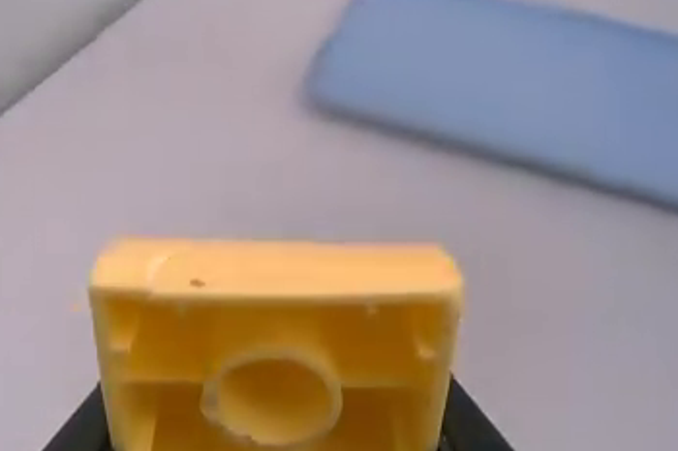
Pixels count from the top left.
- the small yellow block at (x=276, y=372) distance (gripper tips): 1.0 in.
